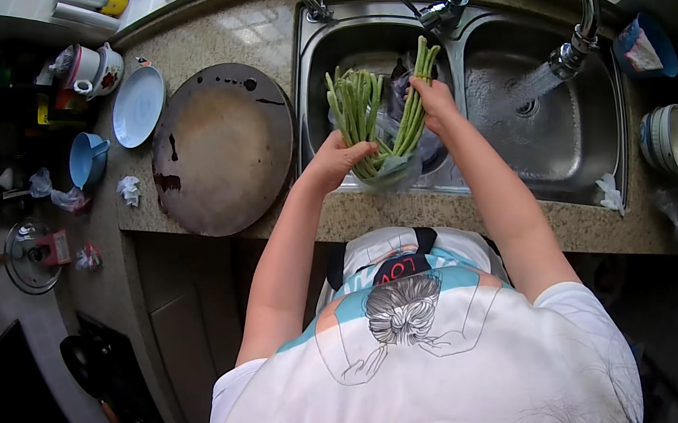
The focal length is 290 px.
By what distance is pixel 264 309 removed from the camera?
369 mm

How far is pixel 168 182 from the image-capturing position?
23.25 inches

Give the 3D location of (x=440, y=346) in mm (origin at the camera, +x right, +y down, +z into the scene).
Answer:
(79, 103, 199)

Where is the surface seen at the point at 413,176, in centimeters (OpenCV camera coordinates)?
(13.7, -6.6, 52.8)

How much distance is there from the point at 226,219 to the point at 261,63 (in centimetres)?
34.0

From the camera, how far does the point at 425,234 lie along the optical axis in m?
0.42

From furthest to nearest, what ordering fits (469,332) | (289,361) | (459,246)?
1. (459,246)
2. (289,361)
3. (469,332)

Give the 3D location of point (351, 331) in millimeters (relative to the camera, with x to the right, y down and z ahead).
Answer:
(10, 95, 218)

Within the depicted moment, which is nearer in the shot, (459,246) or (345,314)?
(345,314)

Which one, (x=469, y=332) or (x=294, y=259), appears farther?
(x=294, y=259)

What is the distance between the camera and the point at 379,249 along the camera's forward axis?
419 millimetres

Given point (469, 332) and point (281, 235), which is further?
point (281, 235)

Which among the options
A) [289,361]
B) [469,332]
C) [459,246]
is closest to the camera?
[469,332]

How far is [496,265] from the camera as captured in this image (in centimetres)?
38.3

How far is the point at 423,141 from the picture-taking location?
596 mm

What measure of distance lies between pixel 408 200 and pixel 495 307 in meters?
0.35

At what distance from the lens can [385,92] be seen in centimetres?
66.2

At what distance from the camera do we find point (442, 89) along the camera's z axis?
42.6 cm

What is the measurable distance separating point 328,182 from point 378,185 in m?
0.14

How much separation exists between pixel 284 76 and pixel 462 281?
0.51 m

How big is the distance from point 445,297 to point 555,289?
116 millimetres

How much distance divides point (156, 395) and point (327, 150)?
42.92 inches

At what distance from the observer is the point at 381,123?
0.66 metres
